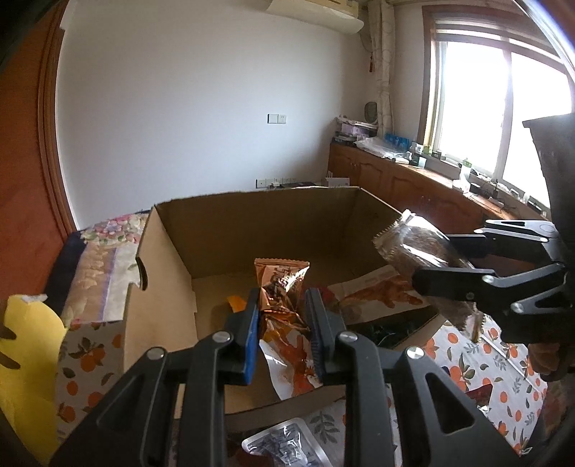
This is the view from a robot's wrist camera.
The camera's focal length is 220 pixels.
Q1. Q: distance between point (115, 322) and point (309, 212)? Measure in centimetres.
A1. 32.2cm

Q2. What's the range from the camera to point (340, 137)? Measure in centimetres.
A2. 194.3cm

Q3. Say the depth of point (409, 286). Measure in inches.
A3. 8.1in

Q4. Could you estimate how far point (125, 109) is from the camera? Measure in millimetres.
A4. 1126mm

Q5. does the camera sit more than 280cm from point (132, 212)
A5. no

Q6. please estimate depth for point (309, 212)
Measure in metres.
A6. 0.322m

